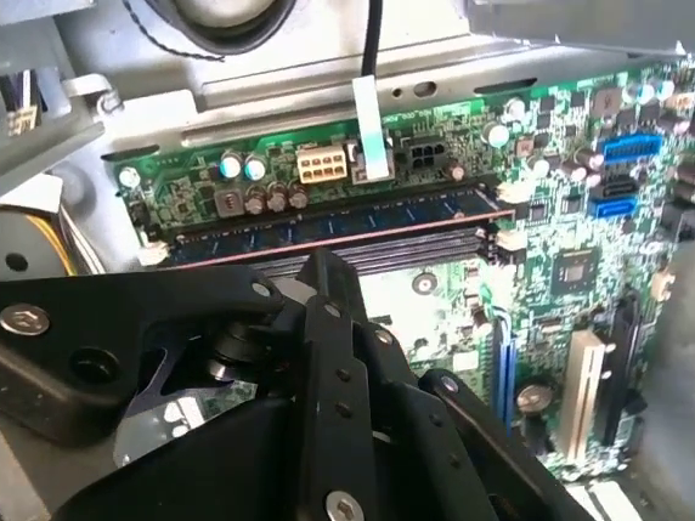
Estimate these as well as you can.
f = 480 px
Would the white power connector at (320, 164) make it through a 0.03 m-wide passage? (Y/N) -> Y
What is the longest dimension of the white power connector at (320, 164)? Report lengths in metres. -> approx. 0.02 m
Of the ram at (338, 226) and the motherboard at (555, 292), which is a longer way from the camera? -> the motherboard
